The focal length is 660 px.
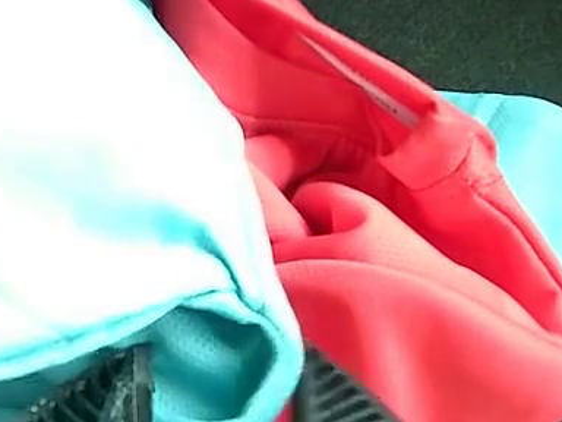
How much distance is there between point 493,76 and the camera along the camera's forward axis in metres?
0.307

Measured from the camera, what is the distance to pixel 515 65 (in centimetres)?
30.9

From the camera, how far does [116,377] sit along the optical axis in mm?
115

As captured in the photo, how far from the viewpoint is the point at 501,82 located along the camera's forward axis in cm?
30.6

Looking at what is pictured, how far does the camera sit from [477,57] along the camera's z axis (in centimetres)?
31.1

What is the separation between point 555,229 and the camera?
277 mm

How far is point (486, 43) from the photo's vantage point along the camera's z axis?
1.031 ft

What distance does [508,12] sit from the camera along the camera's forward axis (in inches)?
12.58

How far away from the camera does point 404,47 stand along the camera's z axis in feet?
1.033
